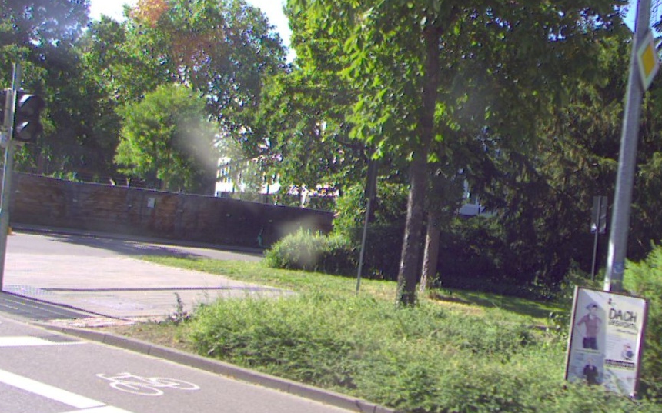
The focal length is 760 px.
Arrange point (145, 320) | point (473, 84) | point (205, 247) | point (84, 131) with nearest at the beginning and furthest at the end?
1. point (473, 84)
2. point (145, 320)
3. point (205, 247)
4. point (84, 131)

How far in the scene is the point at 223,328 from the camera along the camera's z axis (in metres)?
8.63

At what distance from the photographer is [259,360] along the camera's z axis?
26.4 feet

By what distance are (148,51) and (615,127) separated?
43.4 meters

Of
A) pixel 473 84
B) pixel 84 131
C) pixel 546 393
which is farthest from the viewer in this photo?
pixel 84 131

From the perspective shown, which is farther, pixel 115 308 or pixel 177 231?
pixel 177 231

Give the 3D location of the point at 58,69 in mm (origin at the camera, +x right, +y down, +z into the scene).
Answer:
(-19163, -9224, 56104)

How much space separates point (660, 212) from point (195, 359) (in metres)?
17.0

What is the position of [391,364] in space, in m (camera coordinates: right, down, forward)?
(0.60, 1.49, 7.34)

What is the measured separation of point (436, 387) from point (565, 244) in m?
16.7

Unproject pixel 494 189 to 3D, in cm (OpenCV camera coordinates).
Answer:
(574, -56, 2626)

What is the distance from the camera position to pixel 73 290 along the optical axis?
44.8ft

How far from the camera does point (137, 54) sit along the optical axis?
58.4m

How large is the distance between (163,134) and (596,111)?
20386 mm

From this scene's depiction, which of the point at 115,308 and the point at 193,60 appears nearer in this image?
the point at 115,308

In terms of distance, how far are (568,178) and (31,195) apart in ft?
77.6

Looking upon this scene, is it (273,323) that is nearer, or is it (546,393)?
(546,393)

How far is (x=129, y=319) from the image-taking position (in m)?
11.2

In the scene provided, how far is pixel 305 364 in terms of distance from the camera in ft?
25.5

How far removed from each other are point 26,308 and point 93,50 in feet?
188

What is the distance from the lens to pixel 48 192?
35315 millimetres

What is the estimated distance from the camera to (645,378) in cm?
712

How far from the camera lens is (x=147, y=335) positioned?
928 cm
